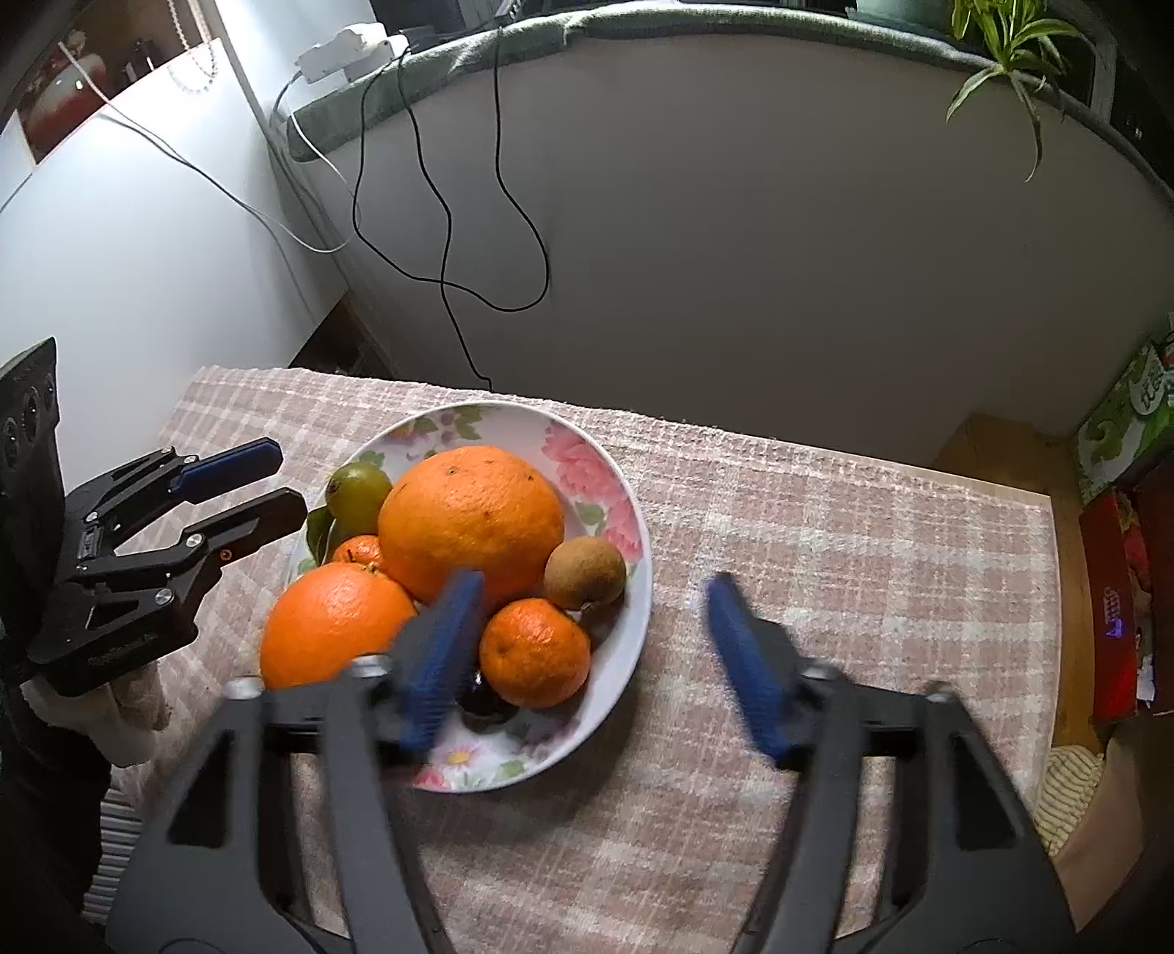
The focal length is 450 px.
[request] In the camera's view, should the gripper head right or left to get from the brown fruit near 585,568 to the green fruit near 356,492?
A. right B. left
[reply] B
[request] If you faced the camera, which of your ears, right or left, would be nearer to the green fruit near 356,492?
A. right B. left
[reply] A
